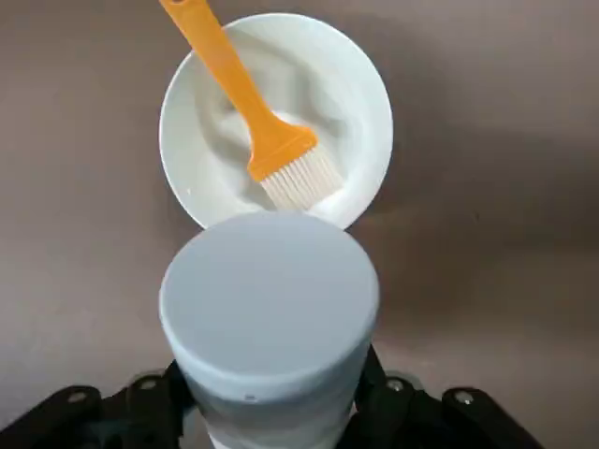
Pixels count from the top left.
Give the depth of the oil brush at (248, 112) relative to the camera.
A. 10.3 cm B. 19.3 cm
B

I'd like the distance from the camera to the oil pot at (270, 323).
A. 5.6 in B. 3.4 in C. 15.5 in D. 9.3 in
B

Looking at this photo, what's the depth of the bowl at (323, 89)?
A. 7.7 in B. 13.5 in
A

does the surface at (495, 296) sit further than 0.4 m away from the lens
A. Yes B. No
B

